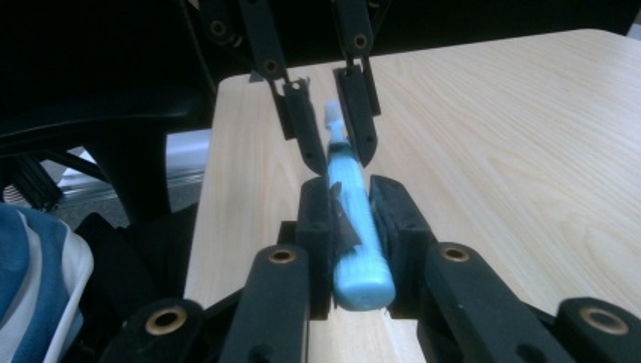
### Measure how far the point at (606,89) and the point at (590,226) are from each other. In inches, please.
9.4 inches

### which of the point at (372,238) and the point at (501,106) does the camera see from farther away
the point at (501,106)

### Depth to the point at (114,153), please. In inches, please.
16.6 inches

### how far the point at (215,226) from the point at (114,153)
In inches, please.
10.8 inches

